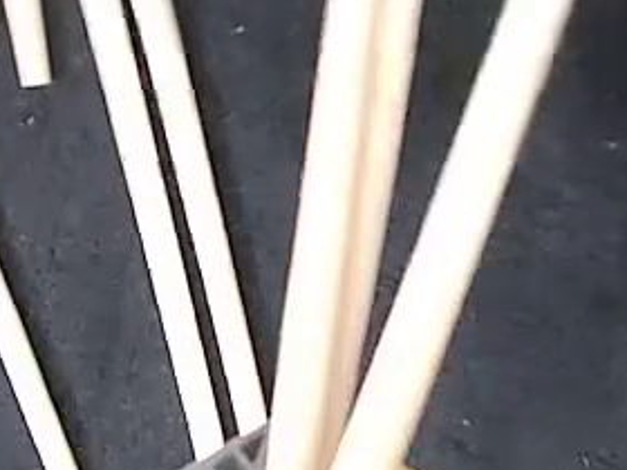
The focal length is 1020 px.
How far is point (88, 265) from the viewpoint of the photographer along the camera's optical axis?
0.645ft

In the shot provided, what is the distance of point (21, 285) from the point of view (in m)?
0.204

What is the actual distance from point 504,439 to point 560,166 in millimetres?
48

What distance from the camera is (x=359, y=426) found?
102mm

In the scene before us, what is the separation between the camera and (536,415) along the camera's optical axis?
6.63 inches

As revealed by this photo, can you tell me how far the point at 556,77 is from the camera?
15.8 centimetres

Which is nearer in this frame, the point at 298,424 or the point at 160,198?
the point at 298,424

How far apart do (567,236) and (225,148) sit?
0.201 ft

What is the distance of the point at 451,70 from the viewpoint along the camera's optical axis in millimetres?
163

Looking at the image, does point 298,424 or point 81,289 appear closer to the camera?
point 298,424

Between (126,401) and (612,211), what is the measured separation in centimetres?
10.0

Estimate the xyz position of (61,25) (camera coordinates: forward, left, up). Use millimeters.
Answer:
(189, 45, 38)

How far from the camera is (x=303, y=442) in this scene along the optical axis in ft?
0.353

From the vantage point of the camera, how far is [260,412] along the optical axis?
0.186 metres

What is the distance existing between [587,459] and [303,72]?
0.080m

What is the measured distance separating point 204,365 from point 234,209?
3.1cm

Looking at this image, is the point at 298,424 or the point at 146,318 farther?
the point at 146,318

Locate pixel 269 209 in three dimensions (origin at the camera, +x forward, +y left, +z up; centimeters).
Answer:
(18.0, 0.8, 0.4)

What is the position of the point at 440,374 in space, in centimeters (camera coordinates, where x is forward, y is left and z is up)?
(17.4, -2.2, -2.4)

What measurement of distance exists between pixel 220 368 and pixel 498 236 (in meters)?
0.059

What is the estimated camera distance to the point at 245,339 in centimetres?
18.5
